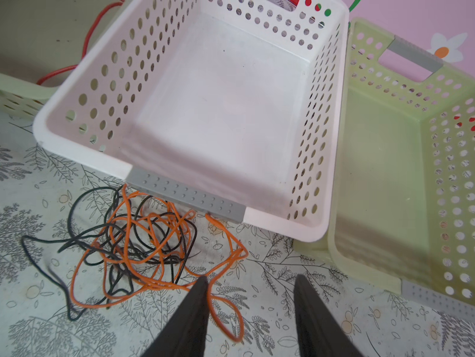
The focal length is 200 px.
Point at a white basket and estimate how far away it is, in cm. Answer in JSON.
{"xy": [196, 106], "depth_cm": 25.1}
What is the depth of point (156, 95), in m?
0.24
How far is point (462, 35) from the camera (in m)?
0.32
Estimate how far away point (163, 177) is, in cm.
13.4
